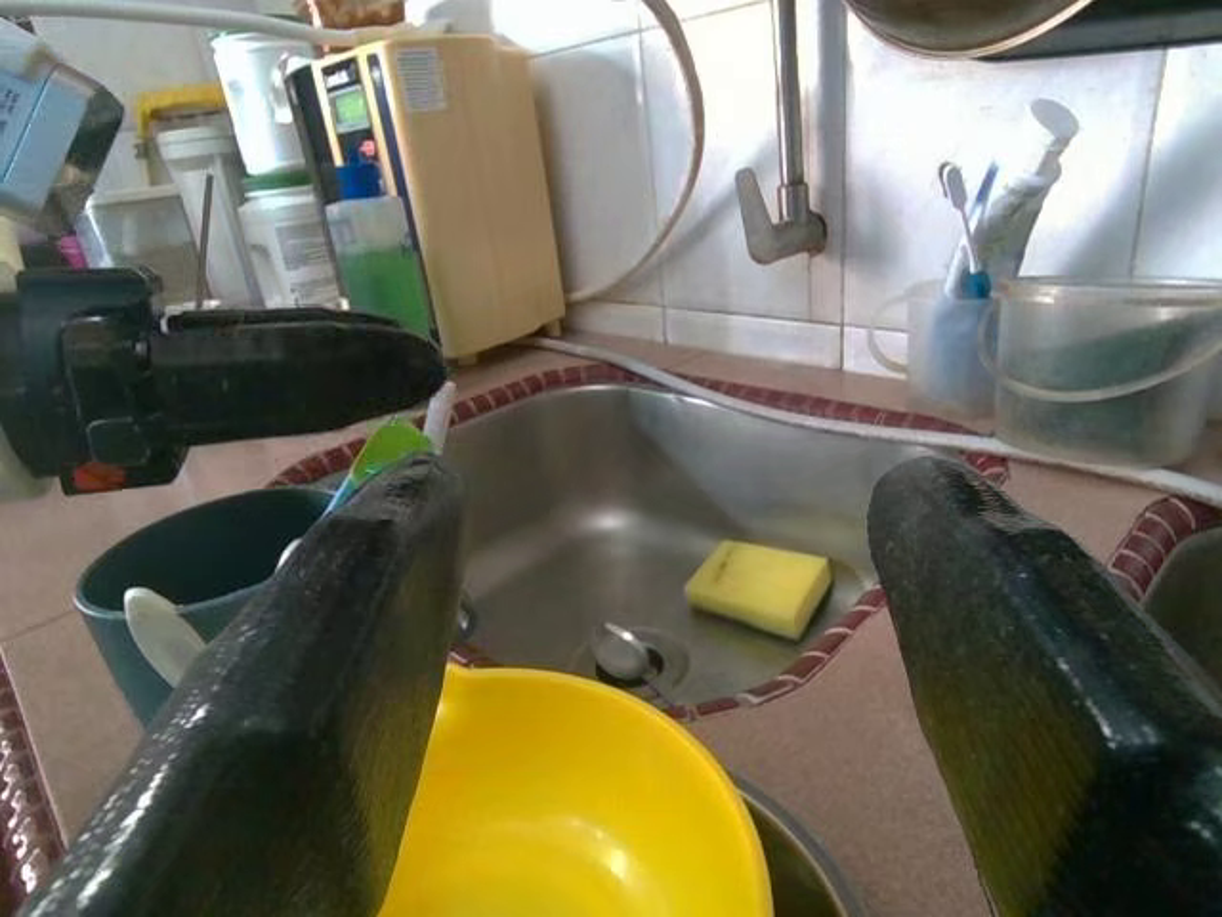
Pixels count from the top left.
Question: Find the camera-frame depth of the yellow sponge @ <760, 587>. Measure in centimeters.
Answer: I'd estimate 58.0 cm.

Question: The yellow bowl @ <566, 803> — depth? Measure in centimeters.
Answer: 19.9 cm.

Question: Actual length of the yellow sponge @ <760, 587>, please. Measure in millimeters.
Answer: 95 mm.

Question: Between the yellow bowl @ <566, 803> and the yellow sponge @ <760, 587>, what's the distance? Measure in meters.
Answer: That's roughly 0.401 m.

